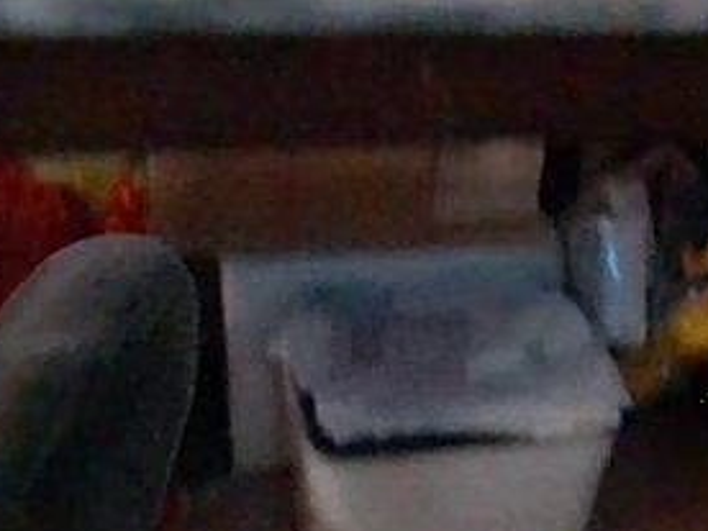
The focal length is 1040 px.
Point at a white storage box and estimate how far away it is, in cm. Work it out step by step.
Pixel: (450, 414)
Opposite edges: (295, 459), (623, 409)
Size in pixels = √((623 − 295)² + (459 − 409)²) = 332 px
True size ≈ 31.5 cm
Distance from the camera = focal length × true size / size in pixels = 1040 × 31.5 / 332 = 98.7 cm
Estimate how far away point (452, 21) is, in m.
0.536
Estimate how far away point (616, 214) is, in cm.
117.4
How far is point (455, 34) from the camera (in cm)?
56.9
